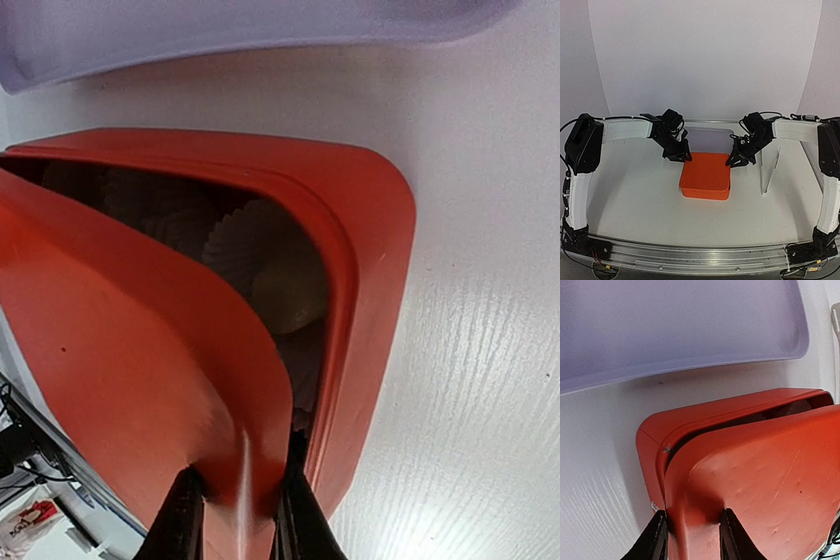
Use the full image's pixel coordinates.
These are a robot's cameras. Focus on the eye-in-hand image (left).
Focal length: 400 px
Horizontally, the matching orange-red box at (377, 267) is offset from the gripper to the right.
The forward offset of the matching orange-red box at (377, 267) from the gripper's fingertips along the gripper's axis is 2.2 centimetres.
